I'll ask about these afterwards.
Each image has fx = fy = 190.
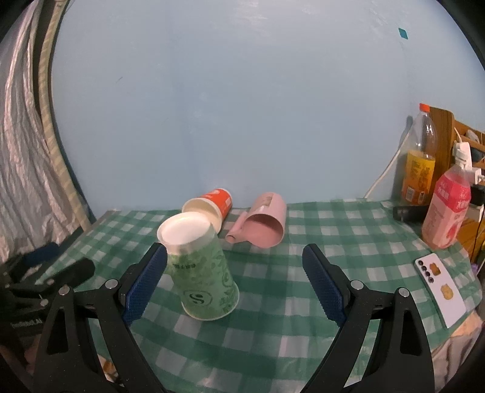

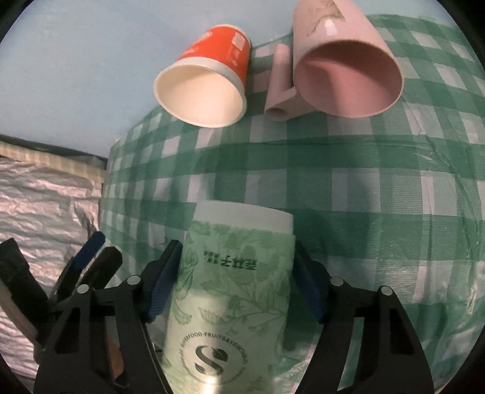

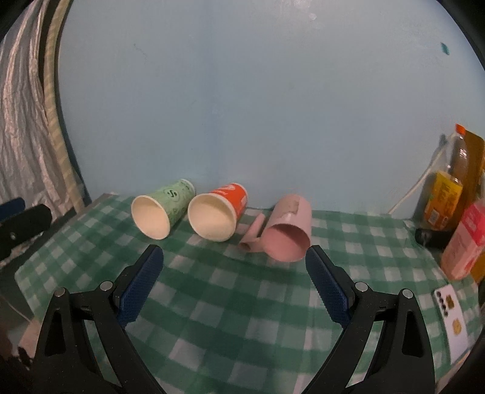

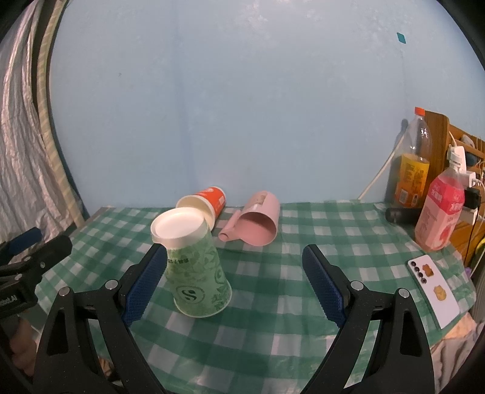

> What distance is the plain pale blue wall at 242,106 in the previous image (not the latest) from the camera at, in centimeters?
About 30.8 cm.
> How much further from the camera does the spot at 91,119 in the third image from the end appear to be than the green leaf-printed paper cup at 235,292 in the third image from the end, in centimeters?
My estimate is 22.7 cm.
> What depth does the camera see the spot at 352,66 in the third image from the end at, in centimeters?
10.6 cm.
